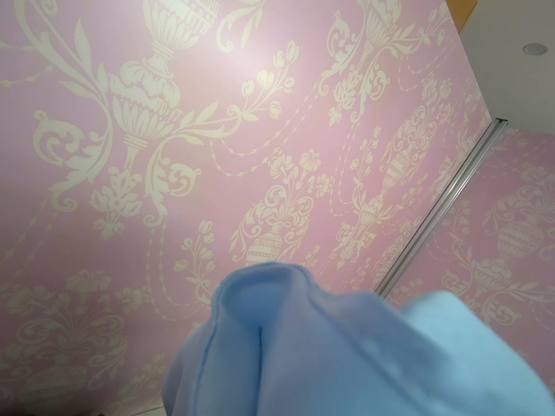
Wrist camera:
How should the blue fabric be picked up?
Pinch a raised fold gently
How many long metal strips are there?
Just one
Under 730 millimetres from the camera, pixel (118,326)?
yes
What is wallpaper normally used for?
It is used to cover and decorate walls.
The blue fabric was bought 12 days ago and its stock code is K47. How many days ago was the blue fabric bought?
The blue fabric was bought 12 days ago.
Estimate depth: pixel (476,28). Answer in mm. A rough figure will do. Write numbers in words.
four hundred ninety millimetres
